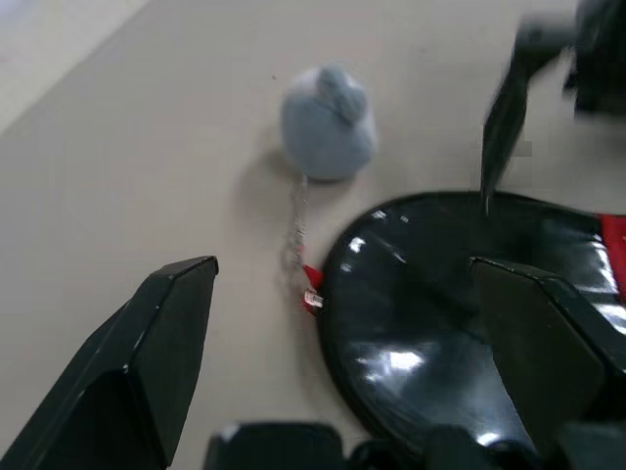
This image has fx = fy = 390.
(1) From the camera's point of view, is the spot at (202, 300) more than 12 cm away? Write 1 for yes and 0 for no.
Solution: 0
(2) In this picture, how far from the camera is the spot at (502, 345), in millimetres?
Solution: Roughly 87 mm.
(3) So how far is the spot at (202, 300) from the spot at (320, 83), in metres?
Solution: Roughly 0.165 m.
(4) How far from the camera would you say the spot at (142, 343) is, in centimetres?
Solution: Somewhere near 6.2 cm.
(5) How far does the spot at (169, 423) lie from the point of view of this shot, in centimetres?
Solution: Around 6.9 cm.
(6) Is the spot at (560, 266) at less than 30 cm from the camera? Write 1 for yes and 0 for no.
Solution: 1
